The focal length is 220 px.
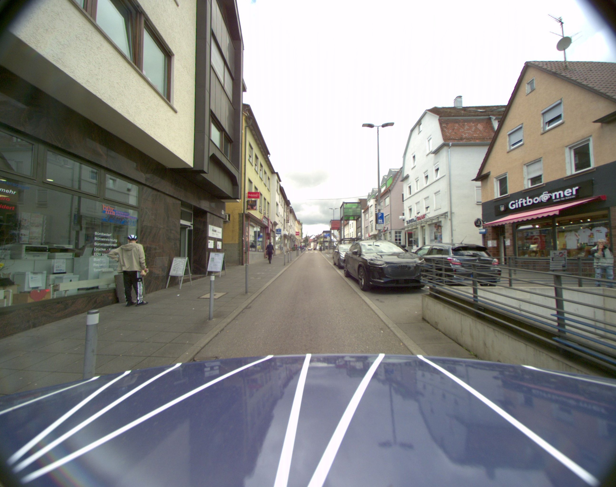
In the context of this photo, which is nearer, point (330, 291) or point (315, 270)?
point (330, 291)

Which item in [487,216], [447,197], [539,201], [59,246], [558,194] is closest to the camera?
[59,246]

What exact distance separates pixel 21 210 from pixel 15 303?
19.3ft

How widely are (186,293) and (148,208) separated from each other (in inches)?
113

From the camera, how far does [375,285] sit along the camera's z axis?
6.15m

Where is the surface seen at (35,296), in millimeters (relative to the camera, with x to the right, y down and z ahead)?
(-5590, 1035, 4410)

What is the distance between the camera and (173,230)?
742 centimetres

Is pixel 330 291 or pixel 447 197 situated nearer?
pixel 330 291

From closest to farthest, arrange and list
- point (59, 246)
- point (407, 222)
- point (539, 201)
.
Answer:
point (59, 246) → point (539, 201) → point (407, 222)

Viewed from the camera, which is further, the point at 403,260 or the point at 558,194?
the point at 558,194

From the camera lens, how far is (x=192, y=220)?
971 cm

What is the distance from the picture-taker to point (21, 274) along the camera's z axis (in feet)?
14.3

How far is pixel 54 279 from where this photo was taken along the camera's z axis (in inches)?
188

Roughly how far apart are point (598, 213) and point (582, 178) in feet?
5.75

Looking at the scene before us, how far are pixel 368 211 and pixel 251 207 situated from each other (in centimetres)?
3791

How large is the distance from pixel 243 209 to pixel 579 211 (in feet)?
57.3

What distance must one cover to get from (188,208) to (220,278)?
345 centimetres

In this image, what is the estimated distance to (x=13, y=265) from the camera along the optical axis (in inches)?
171

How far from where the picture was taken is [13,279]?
4.26 m

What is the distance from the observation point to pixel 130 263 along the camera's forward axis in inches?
196

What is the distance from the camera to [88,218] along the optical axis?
24.0 feet

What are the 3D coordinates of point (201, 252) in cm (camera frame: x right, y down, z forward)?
(-480, 30, 962)

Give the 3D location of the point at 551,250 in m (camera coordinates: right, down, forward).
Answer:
(12.73, 0.27, 11.34)
